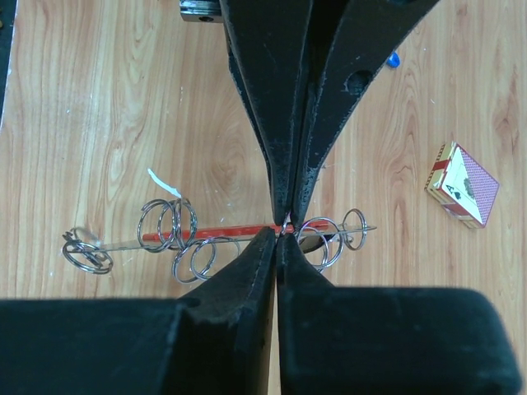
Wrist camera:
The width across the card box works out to 0.09 m.
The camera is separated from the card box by 0.41 m.
